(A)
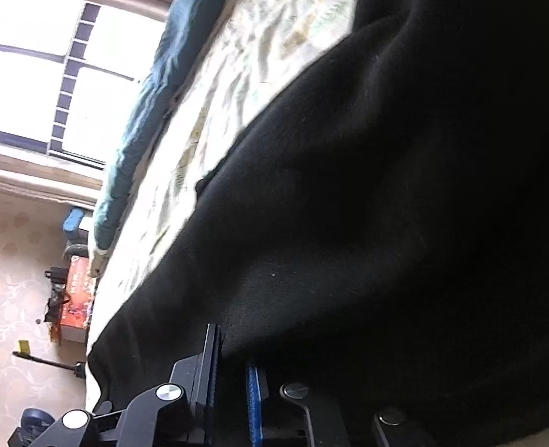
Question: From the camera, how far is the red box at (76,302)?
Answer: 164 centimetres.

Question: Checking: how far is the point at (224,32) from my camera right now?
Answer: 51 centimetres.

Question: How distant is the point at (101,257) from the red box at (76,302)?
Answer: 75 centimetres.

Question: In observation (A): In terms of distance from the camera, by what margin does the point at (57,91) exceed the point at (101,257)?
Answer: 26 centimetres.

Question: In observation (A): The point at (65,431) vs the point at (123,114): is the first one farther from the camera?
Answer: No.

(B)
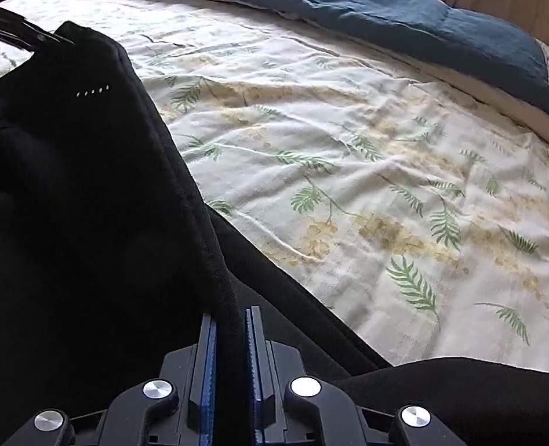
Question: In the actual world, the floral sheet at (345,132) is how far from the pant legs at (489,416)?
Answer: 31 centimetres.

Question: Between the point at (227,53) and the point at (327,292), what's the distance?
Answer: 41 centimetres.

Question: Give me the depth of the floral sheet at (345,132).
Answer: 37 centimetres.

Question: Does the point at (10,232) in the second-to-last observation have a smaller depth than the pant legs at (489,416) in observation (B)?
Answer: No.

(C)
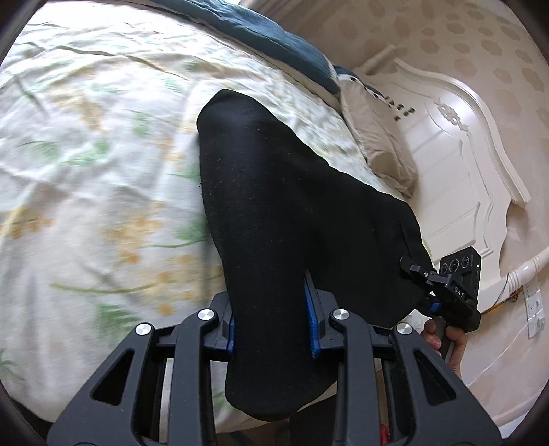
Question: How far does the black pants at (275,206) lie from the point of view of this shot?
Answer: 12 centimetres.

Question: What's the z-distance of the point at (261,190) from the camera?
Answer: 12 centimetres.

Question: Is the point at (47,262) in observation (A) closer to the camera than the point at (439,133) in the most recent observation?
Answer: No.

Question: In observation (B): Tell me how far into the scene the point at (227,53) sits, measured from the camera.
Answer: 49 centimetres.

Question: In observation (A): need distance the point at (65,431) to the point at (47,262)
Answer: 260 centimetres.

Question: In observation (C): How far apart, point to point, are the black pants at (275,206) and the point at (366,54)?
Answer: 168 centimetres.

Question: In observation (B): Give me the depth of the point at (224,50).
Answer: 49 centimetres.

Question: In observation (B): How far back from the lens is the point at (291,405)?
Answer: 7 centimetres.

